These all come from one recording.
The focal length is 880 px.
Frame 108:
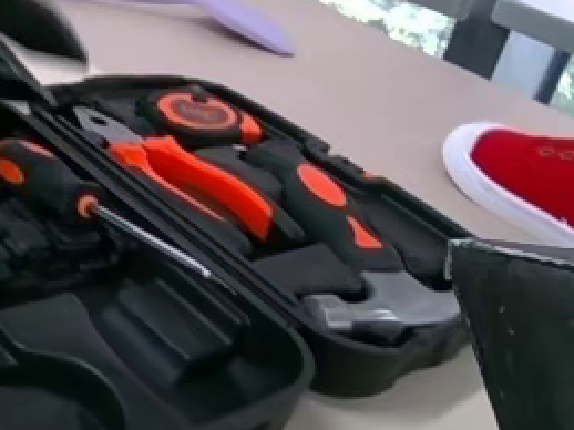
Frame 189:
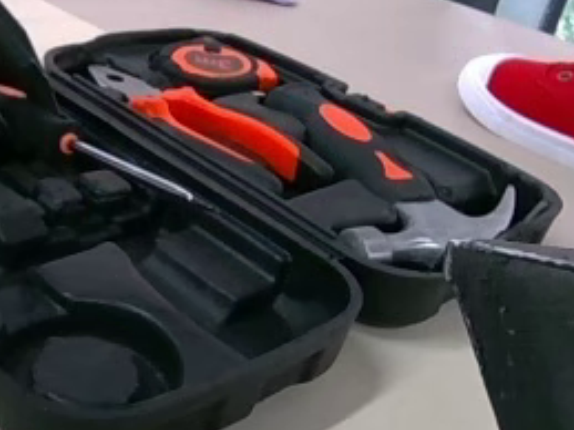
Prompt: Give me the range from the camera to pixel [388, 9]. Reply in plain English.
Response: Depth: 82.2 centimetres.

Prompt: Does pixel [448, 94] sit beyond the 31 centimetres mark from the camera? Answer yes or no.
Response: Yes

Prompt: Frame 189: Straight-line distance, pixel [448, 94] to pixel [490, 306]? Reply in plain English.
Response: Close to 54.5 centimetres.

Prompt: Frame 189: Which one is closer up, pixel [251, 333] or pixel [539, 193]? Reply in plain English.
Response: It looks like pixel [251, 333] is nearer.

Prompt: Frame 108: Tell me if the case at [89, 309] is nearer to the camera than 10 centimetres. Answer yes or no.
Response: No

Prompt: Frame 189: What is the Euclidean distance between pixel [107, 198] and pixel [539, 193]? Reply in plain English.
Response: I get 20.3 centimetres.

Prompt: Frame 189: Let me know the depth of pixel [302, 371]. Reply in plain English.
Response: Roughly 29.9 centimetres from the viewpoint.

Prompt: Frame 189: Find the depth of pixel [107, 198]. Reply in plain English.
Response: The depth is 33.8 centimetres.

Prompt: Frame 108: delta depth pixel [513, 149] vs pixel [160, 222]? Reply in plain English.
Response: Looks like 17.7 centimetres.

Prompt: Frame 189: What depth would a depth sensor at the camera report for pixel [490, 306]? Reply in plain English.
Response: I'd estimate 9.7 centimetres.

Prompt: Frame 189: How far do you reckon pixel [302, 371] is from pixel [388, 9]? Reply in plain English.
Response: Just about 58.1 centimetres.

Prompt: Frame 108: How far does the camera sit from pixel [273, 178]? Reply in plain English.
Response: Depth: 44.4 centimetres.

